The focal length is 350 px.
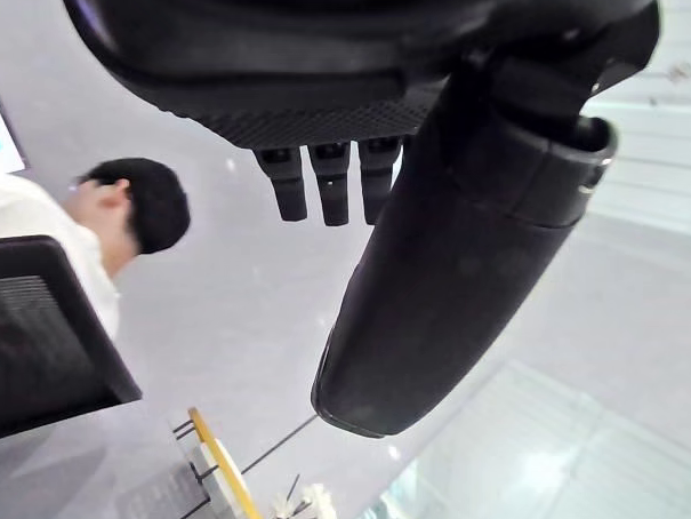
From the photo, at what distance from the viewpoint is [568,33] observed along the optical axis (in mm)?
45

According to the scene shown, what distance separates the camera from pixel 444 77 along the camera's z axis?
0.177ft

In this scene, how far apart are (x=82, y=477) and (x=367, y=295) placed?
0.923 meters

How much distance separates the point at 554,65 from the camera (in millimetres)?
47

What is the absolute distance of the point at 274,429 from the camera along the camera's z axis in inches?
36.52

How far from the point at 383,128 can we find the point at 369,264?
0.120 ft

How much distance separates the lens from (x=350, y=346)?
8.1 cm

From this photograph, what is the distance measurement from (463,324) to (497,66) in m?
0.046

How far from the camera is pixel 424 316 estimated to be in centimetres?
7.0

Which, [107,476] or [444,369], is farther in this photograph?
[107,476]

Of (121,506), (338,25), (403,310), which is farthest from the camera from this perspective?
(121,506)

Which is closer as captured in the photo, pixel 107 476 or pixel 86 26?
pixel 86 26

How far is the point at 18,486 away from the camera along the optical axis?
2.242 ft

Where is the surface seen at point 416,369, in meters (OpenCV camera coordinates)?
(0.016, 0.026, 0.078)

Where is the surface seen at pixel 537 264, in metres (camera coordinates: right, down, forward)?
(0.035, 0.001, 0.061)

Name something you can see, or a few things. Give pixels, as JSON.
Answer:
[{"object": "seated person", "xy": [135, 204]}]

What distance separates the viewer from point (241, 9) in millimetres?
47

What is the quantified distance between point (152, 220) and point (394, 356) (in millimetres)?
706
